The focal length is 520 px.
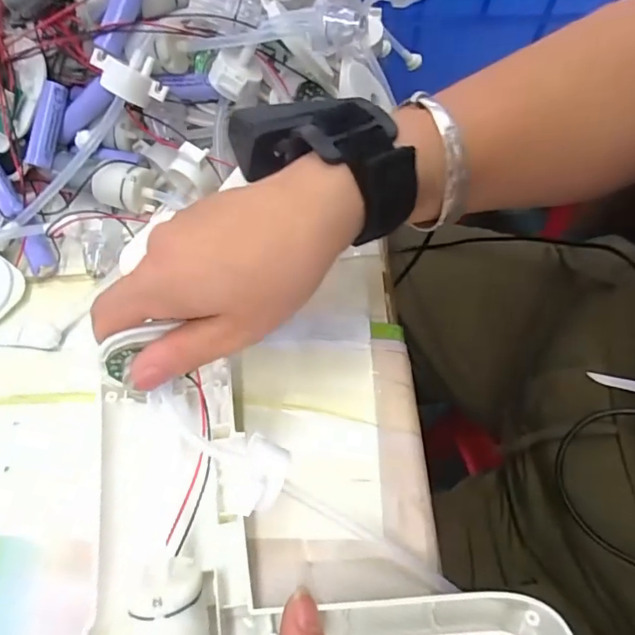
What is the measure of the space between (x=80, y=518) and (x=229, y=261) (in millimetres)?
149

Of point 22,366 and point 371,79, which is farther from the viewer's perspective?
point 371,79

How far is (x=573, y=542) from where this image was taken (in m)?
0.328

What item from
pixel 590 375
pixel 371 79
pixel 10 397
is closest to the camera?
pixel 10 397

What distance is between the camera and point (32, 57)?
11.35 inches

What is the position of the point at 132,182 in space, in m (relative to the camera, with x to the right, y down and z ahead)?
(-0.107, -0.078, 0.288)

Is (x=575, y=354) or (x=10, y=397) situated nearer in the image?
(x=10, y=397)

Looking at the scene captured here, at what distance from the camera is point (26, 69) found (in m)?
0.290

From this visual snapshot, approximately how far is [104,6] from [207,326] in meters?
0.196

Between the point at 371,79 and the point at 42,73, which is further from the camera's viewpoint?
the point at 371,79

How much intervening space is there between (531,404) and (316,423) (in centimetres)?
18.1

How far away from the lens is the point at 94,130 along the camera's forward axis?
297 millimetres

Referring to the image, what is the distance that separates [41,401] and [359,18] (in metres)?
0.249

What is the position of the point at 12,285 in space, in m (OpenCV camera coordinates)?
(-0.175, -0.018, 0.284)

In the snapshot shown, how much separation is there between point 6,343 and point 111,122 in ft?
0.465

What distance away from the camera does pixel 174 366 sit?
0.687 feet

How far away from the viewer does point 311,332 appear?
283 millimetres

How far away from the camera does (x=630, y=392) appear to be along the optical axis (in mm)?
307

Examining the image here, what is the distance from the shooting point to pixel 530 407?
0.364 m

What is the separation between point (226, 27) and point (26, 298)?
0.190 metres

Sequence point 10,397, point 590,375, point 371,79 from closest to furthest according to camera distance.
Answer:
1. point 10,397
2. point 590,375
3. point 371,79

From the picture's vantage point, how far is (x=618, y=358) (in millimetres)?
320

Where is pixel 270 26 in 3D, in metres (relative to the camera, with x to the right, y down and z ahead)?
(-0.025, -0.150, 0.263)
